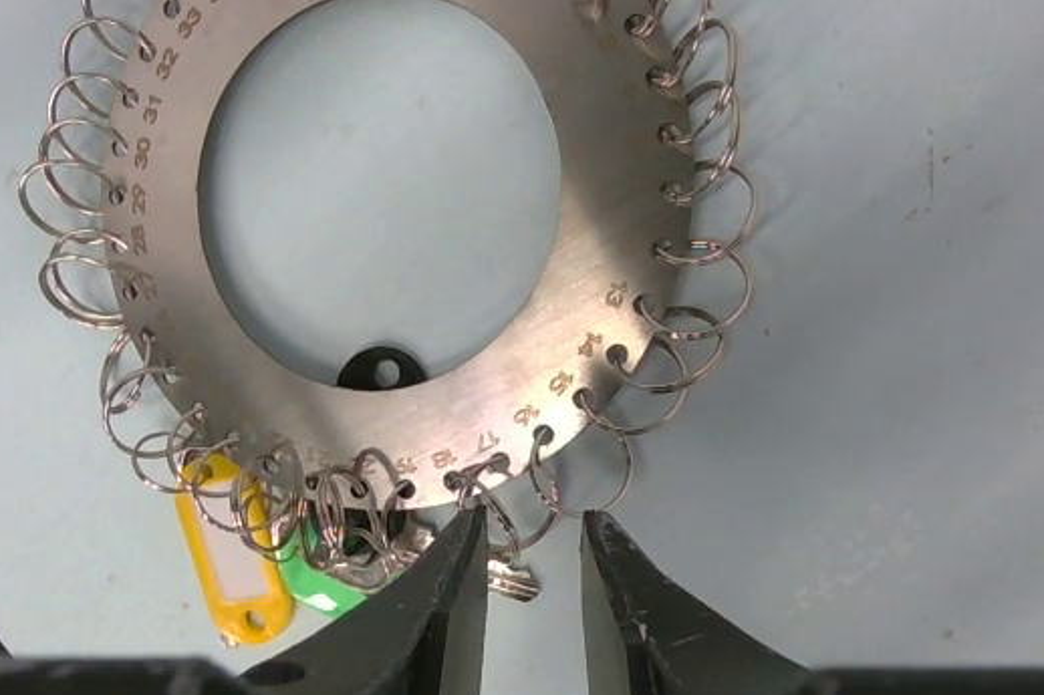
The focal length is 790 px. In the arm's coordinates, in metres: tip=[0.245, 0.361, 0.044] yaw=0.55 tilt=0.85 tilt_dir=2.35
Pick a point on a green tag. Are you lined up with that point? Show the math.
Green tag: at (309, 585)
Spot straight below the gripper: (572, 500)
Error right in the picture ≈ -0.067 m
Error up in the picture ≈ -0.023 m
Picture right, in the arm's axes = (cos(yaw), sin(yaw)) = (cos(0.55), sin(0.55)) = (0.853, 0.523)
Picture up, in the arm's axes = (-sin(yaw), cos(yaw)) = (-0.523, 0.853)
Move = error right × picture right + error up × picture up = -0.067 × (0.853, 0.523) + (-0.023) × (-0.523, 0.853) = (-0.045, -0.055) m
New position = tip + move = (0.245, 0.361) + (-0.045, -0.055) = (0.200, 0.306) m
Distance to move = √((-0.045)² + (-0.055)²) = 0.071 m
Lined up (within 0.02 m)? 0.071 ≥ 0.02, so no
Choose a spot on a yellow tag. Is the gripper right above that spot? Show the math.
Yellow tag: at (250, 603)
Spot straight below the gripper: (572, 500)
Error right in the picture ≈ -0.085 m
Error up in the picture ≈ -0.029 m
Picture right, in the arm's axes = (cos(yaw), sin(yaw)) = (cos(0.55), sin(0.55)) = (0.853, 0.523)
Picture up, in the arm's axes = (-sin(yaw), cos(yaw)) = (-0.523, 0.853)
Move = error right × picture right + error up × picture up = -0.085 × (0.853, 0.523) + (-0.029) × (-0.523, 0.853) = (-0.057, -0.069) m
New position = tip + move = (0.245, 0.361) + (-0.057, -0.069) = (0.188, 0.292) m
Distance to move = √((-0.057)² + (-0.069)²) = 0.089 m
Lined up (within 0.02 m)? 0.089 ≥ 0.02, so no
